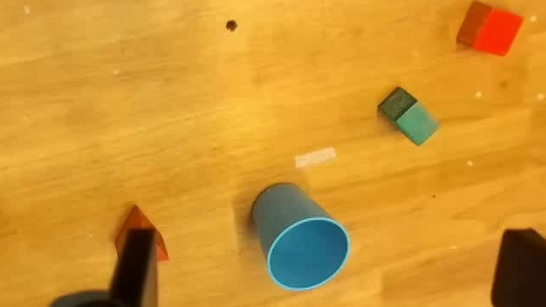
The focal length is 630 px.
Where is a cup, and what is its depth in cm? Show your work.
Pixel: (287, 213)
Opposite edges: (253, 204), (333, 276)
Span in the image = sqrt((333 - 253)^2 + (276 - 204)^2) = 108 px
Real span ≈ 10.4 cm
Distance = focal length * real span / span in the image = 630 * 10.4 / 108 = 60.7 cm
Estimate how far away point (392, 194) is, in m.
0.673
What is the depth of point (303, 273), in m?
0.619
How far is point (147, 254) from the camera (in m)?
0.141
